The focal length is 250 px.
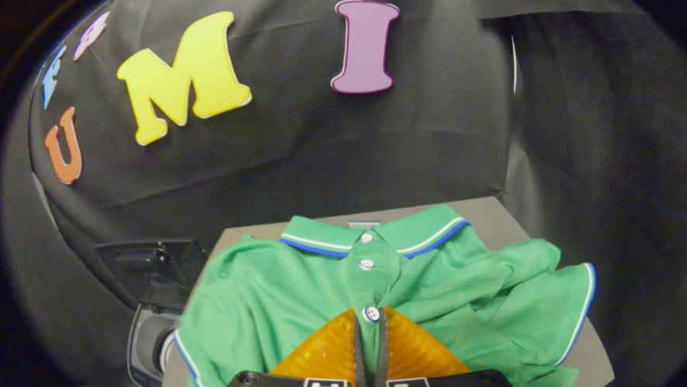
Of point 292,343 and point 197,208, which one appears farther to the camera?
point 197,208

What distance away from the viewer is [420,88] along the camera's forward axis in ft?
1.729

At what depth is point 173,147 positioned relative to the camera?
22.26 inches

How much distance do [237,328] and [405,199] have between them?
23.84 inches

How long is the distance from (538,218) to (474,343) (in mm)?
511

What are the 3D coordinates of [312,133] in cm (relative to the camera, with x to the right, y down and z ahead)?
(-8.0, -17.2, 60.5)

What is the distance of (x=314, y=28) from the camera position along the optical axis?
17.39 inches

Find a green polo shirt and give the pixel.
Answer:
(272, 302)

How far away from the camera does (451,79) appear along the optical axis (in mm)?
483

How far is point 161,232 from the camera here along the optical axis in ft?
2.415

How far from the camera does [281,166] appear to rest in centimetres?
65.1

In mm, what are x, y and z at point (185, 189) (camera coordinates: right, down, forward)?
(-482, -23, 649)

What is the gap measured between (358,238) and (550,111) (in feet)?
1.565

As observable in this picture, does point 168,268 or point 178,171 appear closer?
point 168,268

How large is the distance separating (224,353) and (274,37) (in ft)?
2.055

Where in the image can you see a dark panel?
(155, 267)

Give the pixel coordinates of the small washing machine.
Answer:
[146,349]

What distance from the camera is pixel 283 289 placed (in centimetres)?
18.5

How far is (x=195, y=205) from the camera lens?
68.7 centimetres

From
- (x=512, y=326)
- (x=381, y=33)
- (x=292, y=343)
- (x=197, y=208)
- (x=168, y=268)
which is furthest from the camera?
(x=197, y=208)
